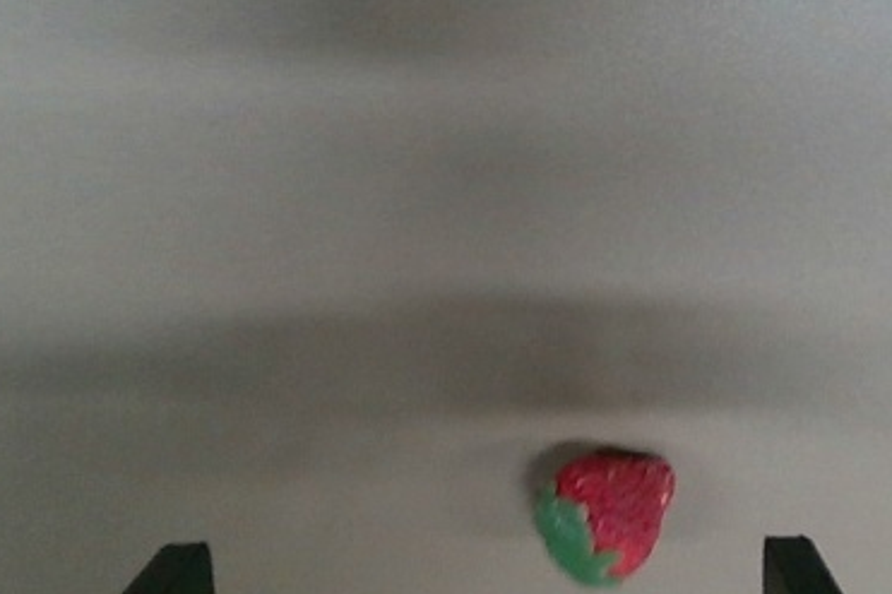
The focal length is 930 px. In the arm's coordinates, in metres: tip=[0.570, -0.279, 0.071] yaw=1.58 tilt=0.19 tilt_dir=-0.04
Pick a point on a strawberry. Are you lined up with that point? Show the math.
Strawberry: at (602, 511)
Going straight down, the gripper lands at: (509, 352)
Gap right in the picture ≈ 0.023 m
Gap up in the picture ≈ -0.036 m
Picture right, in the arm's axes = (cos(yaw), sin(yaw)) = (cos(1.58), sin(1.58)) = (-0.009, 1.000)
Picture up, in the arm's axes = (-sin(yaw), cos(yaw)) = (-1.000, -0.009)
Move = gap right · picture right + gap up · picture up = 0.023 · (-0.009, 1.000) + (-0.036) · (-1.000, -0.009) = (0.036, 0.023) m
Target = tip + move = (0.570, -0.279) + (0.036, 0.023) = (0.606, -0.256) m
Length of the move = √(0.036² + 0.023²) = 0.043 m
Lined up (within 0.02 m)? 0.043 ≥ 0.02, so no
